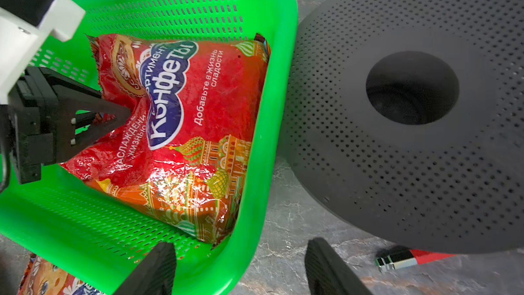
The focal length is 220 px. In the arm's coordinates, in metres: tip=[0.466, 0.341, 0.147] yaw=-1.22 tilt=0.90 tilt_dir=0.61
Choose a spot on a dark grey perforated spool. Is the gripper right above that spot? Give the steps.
Dark grey perforated spool: at (450, 184)
Going straight down, the gripper lands at: (283, 244)
Error right in the picture: about 0.113 m
Error up in the picture: about 0.035 m
Picture right, in the arm's axes = (cos(yaw), sin(yaw)) = (cos(-1.22), sin(-1.22)) = (0.344, -0.939)
Picture up, in the arm's axes = (-sin(yaw), cos(yaw)) = (0.939, 0.344)
Move = error right * picture right + error up * picture up = 0.113 * (0.344, -0.939) + 0.035 * (0.939, 0.344) = (0.072, -0.094) m
Goal = tip + move = (0.466, 0.341) + (0.072, -0.094) = (0.538, 0.247) m
Distance to move = sqrt(0.072^2 + (-0.094)^2) = 0.118 m
Lined up (within 0.02 m)? 0.118 >= 0.02, so no
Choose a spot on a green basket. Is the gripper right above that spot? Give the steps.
Green basket: at (230, 2)
Going straight down, the gripper lands at: (283, 244)
Error right in the picture: about -0.028 m
Error up in the picture: about 0.215 m
Picture right, in the arm's axes = (cos(yaw), sin(yaw)) = (cos(-1.22), sin(-1.22)) = (0.344, -0.939)
Picture up, in the arm's axes = (-sin(yaw), cos(yaw)) = (0.939, 0.344)
Move = error right * picture right + error up * picture up = -0.028 * (0.344, -0.939) + 0.215 * (0.939, 0.344) = (0.192, 0.100) m
Goal = tip + move = (0.466, 0.341) + (0.192, 0.100) = (0.658, 0.441) m
Distance to move = sqrt(0.192^2 + 0.100^2) = 0.216 m
Lined up (within 0.02 m)? 0.216 >= 0.02, so no
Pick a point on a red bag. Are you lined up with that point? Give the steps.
Red bag: at (169, 163)
Going straight down, the gripper lands at: (283, 244)
Error right in the picture: about -0.096 m
Error up in the picture: about 0.067 m
Picture right, in the arm's axes = (cos(yaw), sin(yaw)) = (cos(-1.22), sin(-1.22)) = (0.344, -0.939)
Picture up, in the arm's axes = (-sin(yaw), cos(yaw)) = (0.939, 0.344)
Move = error right * picture right + error up * picture up = -0.096 * (0.344, -0.939) + 0.067 * (0.939, 0.344) = (0.030, 0.113) m
Goal = tip + move = (0.466, 0.341) + (0.030, 0.113) = (0.496, 0.454) m
Distance to move = sqrt(0.030^2 + 0.113^2) = 0.117 m
Lined up (within 0.02 m)? 0.117 >= 0.02, so no
